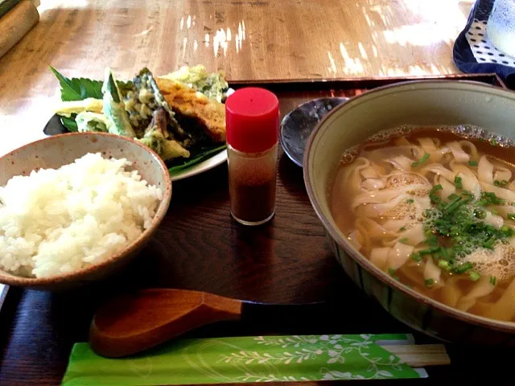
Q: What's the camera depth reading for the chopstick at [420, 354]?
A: about 41 cm
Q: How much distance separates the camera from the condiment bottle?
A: about 46 cm
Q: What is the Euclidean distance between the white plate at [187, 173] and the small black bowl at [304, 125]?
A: about 11 cm
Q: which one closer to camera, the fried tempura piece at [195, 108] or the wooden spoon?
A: the wooden spoon
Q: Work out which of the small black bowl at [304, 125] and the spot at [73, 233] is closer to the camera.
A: the spot at [73, 233]
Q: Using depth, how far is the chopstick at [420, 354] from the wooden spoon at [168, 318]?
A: about 15 cm
